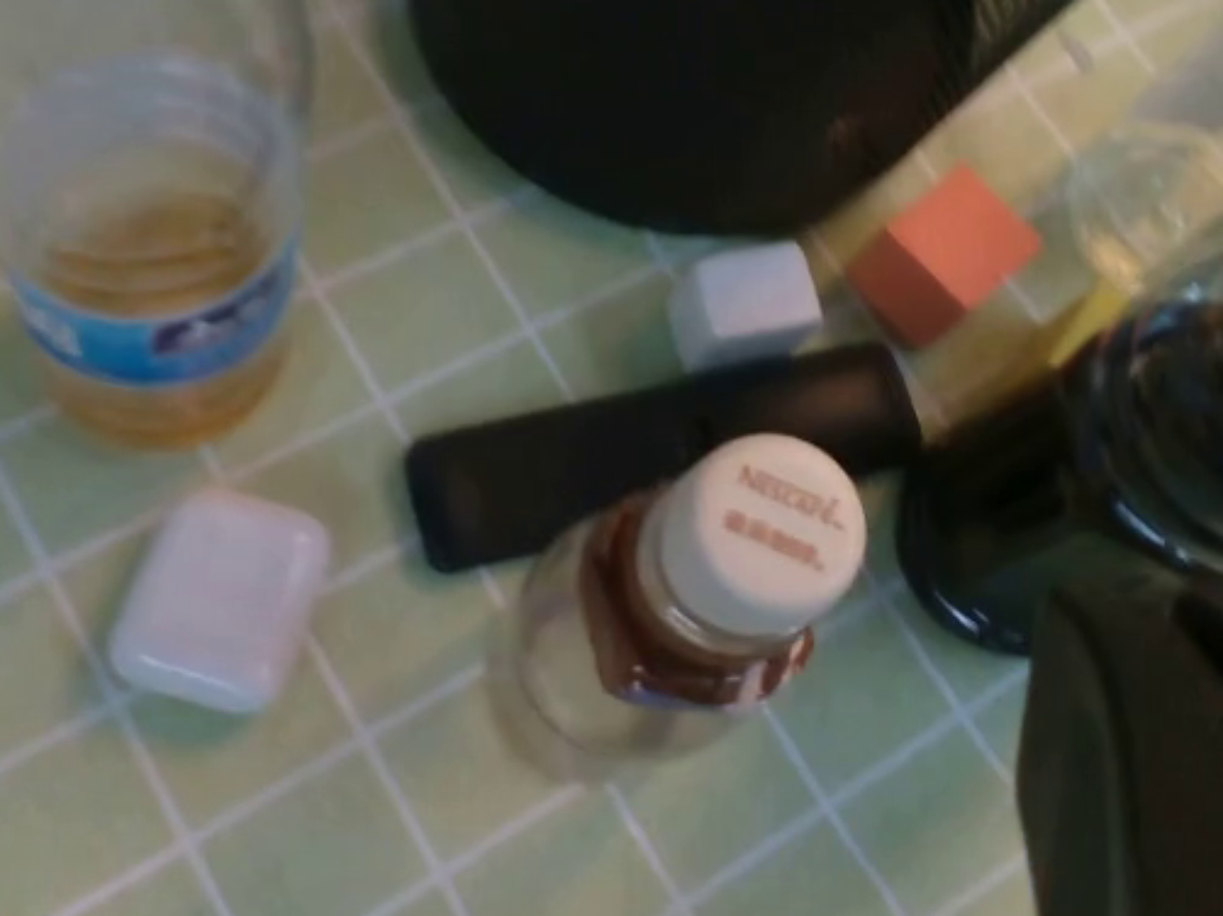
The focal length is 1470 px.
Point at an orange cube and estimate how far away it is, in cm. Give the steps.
Pixel: (948, 252)
Endpoints: (877, 316), (1003, 201)
Size in pixels = √((1003 - 877)² + (316 - 201)²) = 171 px
Physical size ≈ 4.8 cm
Distance from the camera = focal length · physical size / size in pixels = 1470 · 4.8 / 171 = 41.3 cm
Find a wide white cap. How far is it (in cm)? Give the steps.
Pixel: (758, 532)
Endpoints: (682, 607), (841, 467)
Size in pixels = √((841 - 682)² + (607 - 467)²) = 212 px
Physical size ≈ 3.5 cm
Distance from the camera = focal length · physical size / size in pixels = 1470 · 3.5 / 212 = 24.3 cm
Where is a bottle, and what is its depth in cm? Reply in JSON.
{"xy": [130, 45], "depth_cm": 23.3}
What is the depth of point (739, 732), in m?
0.393
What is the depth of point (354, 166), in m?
0.435
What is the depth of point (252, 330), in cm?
32.7
